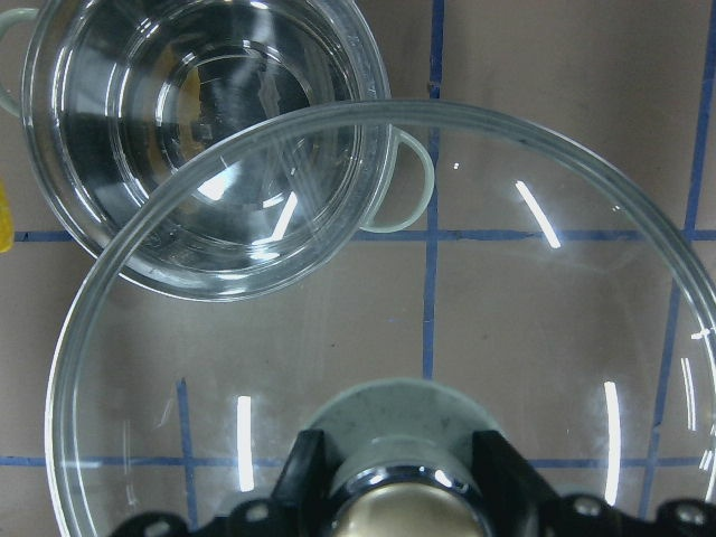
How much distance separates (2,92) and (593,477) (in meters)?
0.62

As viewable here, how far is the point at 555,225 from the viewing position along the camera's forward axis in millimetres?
481

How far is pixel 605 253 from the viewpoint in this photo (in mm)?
486

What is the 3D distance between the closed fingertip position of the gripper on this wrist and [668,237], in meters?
0.12

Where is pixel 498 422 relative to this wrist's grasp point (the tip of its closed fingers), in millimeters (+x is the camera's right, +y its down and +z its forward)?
(127, 98, 365)

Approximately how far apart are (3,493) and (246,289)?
1.366 feet

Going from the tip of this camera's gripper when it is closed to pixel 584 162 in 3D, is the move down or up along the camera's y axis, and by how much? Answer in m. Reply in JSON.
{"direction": "up", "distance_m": 0.094}

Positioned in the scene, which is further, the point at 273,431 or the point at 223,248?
the point at 273,431

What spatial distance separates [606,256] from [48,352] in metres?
0.55

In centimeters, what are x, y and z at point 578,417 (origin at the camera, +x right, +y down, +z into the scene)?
(22.0, 15.0, 52.4)

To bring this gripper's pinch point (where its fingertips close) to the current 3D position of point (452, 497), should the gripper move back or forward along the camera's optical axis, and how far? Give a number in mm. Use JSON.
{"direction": "back", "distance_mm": 37}

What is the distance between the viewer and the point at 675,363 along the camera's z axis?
510 mm

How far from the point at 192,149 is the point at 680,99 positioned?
425mm

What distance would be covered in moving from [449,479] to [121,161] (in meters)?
0.38

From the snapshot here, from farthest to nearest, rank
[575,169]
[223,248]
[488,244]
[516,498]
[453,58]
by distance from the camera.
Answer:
[488,244] > [453,58] > [223,248] > [575,169] > [516,498]

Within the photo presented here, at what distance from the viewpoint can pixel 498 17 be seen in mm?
441

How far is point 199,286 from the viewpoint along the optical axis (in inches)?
14.78

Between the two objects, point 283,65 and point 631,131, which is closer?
point 283,65

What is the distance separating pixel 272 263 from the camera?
370 mm

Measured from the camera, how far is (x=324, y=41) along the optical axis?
394mm

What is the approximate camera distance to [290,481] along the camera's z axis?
0.12 metres

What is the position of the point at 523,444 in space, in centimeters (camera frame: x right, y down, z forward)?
(16.6, 18.0, 53.1)

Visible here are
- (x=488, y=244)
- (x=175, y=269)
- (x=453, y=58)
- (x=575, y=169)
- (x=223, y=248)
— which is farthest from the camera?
(x=488, y=244)

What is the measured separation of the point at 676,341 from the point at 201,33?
51.0 cm

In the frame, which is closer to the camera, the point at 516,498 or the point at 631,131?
the point at 516,498

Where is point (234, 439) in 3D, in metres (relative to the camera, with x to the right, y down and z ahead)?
(-0.129, 0.175, 0.533)

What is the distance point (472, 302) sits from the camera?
0.50m
